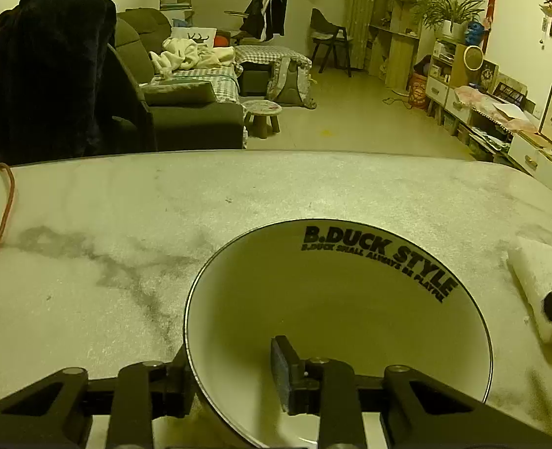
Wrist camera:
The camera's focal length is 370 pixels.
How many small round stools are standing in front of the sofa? One
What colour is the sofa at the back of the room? Dark green
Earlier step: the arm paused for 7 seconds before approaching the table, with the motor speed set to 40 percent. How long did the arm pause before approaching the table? The arm paused for 7 seconds.
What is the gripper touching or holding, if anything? The rim of a bowl
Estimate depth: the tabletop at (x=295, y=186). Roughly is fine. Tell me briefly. About 33 centimetres from the camera.
